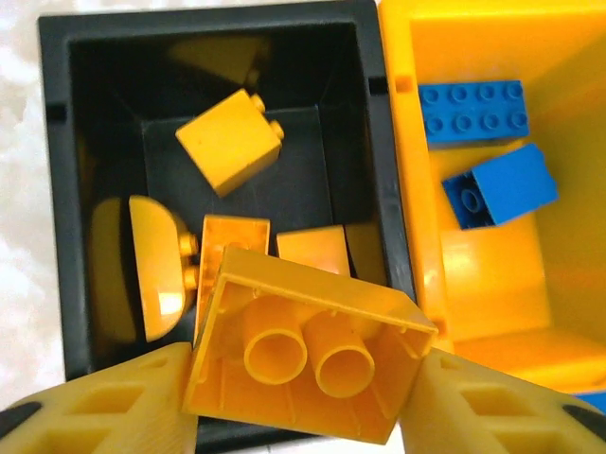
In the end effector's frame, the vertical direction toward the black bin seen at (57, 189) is up.
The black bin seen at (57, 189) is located 3.8 inches from the end effector's fingertips.
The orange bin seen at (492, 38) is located 6.1 inches from the end effector's fingertips.
